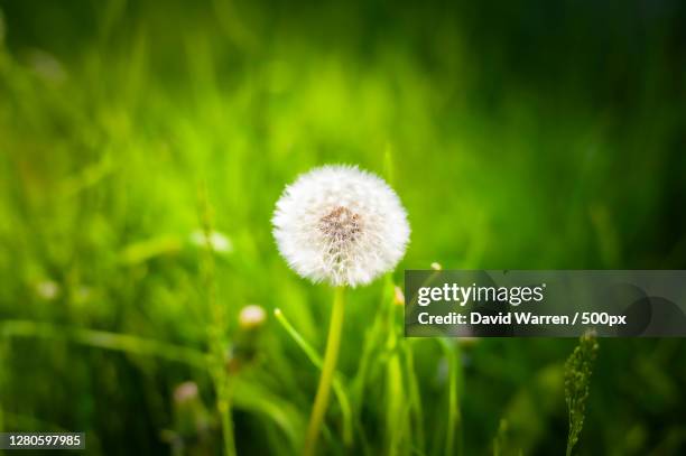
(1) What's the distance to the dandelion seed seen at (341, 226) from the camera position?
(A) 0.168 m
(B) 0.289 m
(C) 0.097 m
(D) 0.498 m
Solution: (B)
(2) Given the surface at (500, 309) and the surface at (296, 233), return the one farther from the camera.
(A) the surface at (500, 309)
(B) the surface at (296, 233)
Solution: (A)
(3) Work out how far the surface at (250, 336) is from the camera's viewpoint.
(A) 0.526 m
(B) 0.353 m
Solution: (B)
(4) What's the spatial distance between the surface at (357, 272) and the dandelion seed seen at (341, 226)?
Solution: 0.017 m
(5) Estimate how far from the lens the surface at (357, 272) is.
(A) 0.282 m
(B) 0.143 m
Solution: (A)
